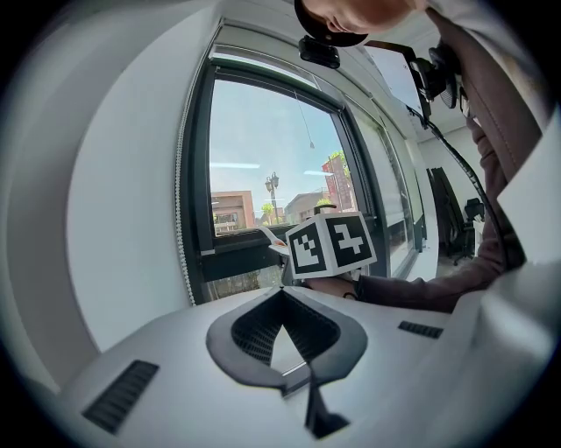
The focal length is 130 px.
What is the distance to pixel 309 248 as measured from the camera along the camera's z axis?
14.6 centimetres

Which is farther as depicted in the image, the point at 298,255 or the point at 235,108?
the point at 235,108

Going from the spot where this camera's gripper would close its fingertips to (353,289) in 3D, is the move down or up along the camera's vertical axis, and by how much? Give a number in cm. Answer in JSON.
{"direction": "down", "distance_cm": 3.3}

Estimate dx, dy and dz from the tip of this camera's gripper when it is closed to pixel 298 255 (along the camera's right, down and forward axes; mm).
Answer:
(15, -12, 51)

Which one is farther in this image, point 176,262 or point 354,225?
point 176,262

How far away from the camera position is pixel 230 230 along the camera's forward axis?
0.361m

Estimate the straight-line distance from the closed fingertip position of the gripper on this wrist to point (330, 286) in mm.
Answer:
87

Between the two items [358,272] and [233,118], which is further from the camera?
[233,118]

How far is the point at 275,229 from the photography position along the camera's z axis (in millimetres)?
396

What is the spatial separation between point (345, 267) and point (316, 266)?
0.030 metres

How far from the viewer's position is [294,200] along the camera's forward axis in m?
0.499

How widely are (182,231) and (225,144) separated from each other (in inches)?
12.37

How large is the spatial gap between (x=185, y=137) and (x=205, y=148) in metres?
0.060

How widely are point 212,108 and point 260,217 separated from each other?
450 millimetres

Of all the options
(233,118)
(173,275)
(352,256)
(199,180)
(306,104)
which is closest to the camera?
(352,256)

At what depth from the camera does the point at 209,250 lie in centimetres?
28.0

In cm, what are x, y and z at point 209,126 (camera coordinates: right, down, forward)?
(-20.6, -28.4, 31.2)

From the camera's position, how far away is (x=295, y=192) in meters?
0.506

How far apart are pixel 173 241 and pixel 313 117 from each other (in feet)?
2.769

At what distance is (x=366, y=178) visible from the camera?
0.667 meters

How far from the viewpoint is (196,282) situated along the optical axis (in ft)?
0.763

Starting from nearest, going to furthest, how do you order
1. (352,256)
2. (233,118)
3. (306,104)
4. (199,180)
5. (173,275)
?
(352,256) → (173,275) → (199,180) → (233,118) → (306,104)

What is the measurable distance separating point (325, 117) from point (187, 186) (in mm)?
875

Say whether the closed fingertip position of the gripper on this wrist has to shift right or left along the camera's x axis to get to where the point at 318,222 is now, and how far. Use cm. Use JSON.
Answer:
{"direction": "right", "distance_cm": 3.2}

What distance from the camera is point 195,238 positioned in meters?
0.259

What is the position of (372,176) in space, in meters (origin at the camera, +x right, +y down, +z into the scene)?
(0.533, -0.271, 0.657)

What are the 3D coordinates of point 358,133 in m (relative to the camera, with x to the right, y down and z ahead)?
(0.492, -0.566, 0.673)
